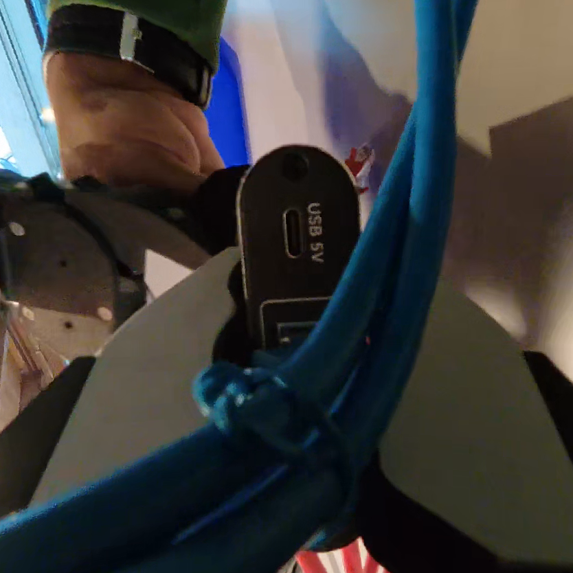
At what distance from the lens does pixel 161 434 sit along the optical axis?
7.9 cm

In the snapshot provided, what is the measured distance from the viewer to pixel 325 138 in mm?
279

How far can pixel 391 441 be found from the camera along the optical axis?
0.250ft

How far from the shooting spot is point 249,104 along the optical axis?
44.6 centimetres

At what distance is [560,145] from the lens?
4.70 inches

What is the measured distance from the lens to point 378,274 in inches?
2.98

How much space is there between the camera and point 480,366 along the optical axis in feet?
0.291

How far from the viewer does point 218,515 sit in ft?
0.190
